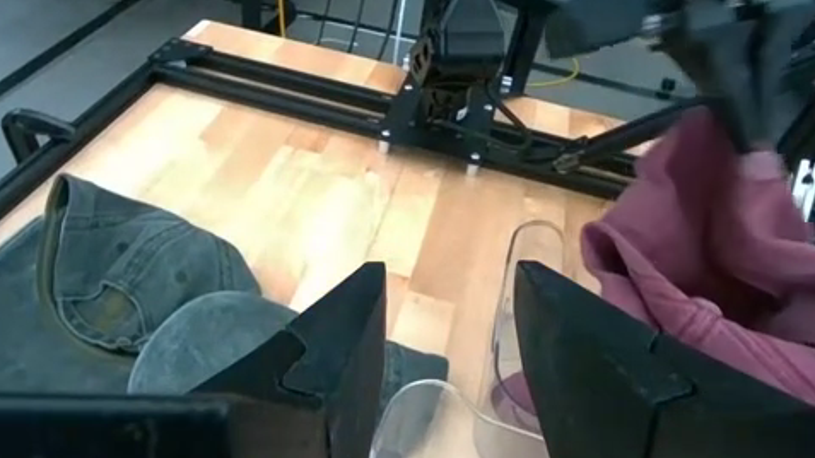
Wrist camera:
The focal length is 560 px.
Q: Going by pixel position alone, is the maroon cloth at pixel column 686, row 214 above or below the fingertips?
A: Above
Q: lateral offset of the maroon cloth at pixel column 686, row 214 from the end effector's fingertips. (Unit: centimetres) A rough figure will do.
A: Right 17 cm
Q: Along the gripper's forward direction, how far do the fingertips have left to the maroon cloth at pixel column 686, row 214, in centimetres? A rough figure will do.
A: 21 cm
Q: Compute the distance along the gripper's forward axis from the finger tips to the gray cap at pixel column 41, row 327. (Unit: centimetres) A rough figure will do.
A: 26 cm
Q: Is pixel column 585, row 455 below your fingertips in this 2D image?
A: Yes
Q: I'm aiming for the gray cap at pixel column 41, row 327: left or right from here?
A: Left
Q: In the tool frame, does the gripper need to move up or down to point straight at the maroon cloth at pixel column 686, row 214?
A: Down
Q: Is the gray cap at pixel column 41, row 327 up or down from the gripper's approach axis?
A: Down
